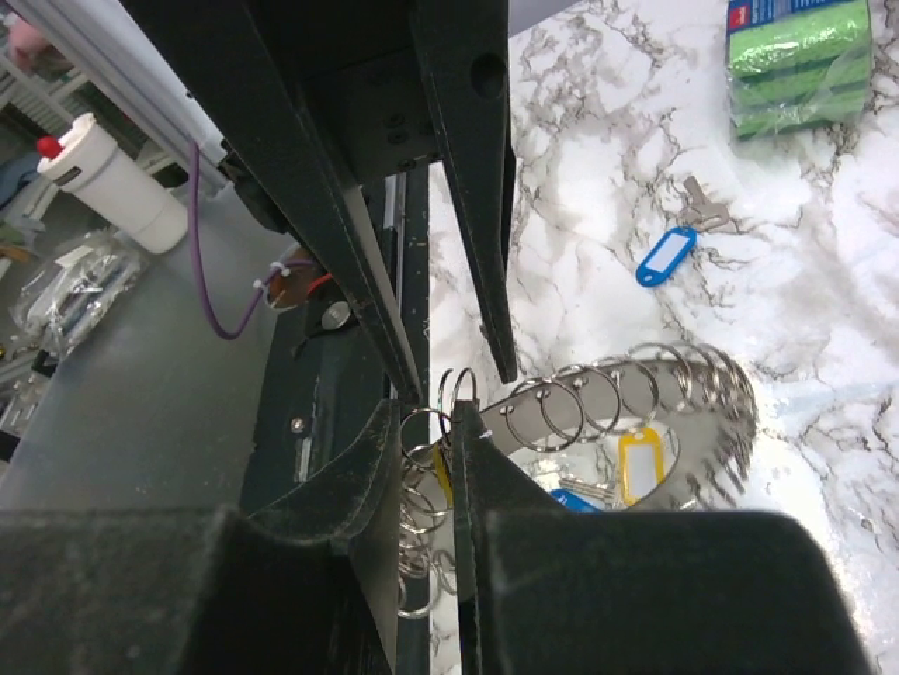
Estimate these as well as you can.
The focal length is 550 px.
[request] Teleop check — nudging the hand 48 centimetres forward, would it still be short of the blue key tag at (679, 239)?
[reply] No.
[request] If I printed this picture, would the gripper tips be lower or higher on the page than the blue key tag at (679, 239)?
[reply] Lower.
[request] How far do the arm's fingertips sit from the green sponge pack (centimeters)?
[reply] 33.1 centimetres.
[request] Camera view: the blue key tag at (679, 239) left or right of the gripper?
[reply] Right.
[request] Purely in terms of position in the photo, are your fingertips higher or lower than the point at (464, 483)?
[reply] Higher.
